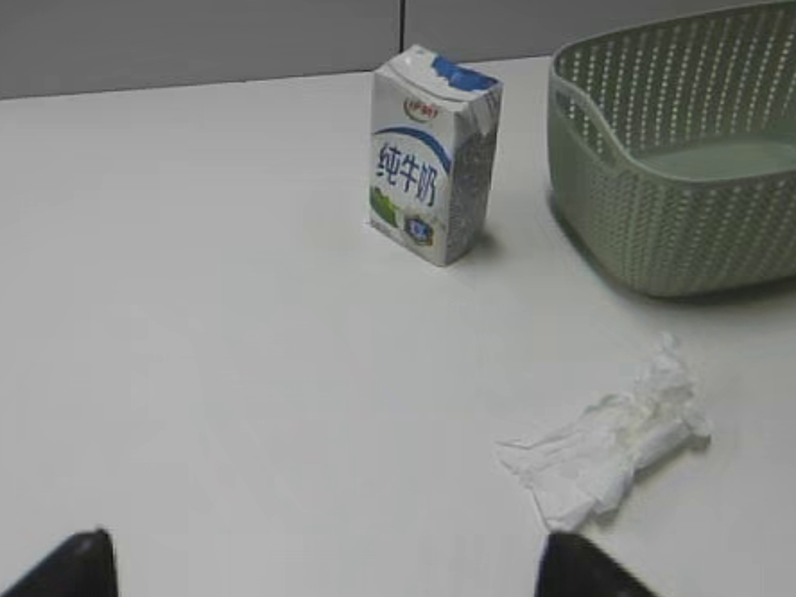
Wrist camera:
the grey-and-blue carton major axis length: 11cm
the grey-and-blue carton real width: 7cm
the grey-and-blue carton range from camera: 47cm
